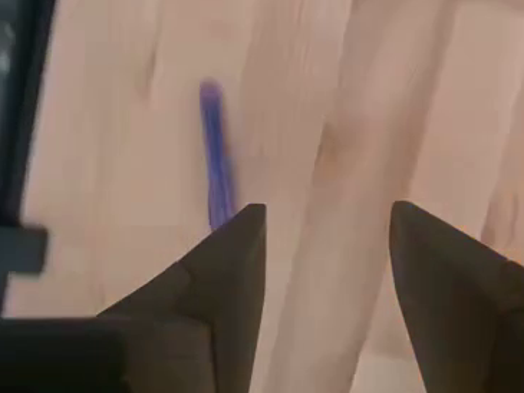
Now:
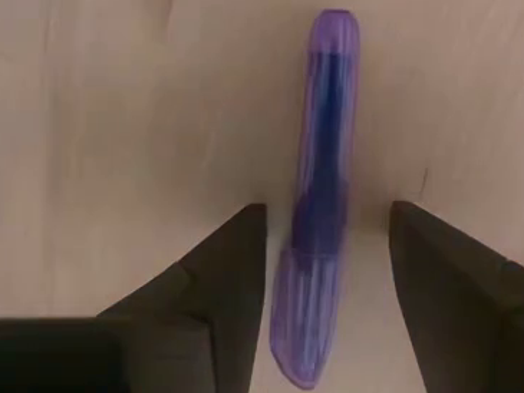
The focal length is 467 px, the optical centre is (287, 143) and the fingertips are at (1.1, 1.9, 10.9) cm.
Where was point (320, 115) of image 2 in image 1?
[211, 134]
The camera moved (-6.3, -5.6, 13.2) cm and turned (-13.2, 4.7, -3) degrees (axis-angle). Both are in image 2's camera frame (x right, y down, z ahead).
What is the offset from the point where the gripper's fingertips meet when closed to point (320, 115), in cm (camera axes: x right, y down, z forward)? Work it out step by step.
Match in image 1: (211, 134)
Lens distortion: small
Corrected for the turn = (211, 134) rotated by (13.2, -4.7, 3) degrees = (171, 17)
Shift in x = 171 - 320 = -149 px
Pixels from centre = 171 - 287 = -116 px
Depth = (focal length * move right - pixels from centre * move ahead) / shift = (467 * (-6.3) - (-116) * 13.2) / (-149) = (-2942.1 - (-1531.2)) / (-149) = -1410.9 / (-149) = 9.5 cm
Right of the camera = (x - centre x) * depth / focal length = (320 - 287) * 9.5 / 467 = 0.7 cm
Down from the camera = (y - centre y) * depth / focal length = (115 - 143) * 9.5 / 467 = -0.6 cm
Offset = (right, down, depth) - fingertips = (0.7, -0.6, 9.5) - (1.1, 1.9, 10.9) = (-0.4, -2.5, -1.4) cm
If I closed now, would that point be between the fingertips? no
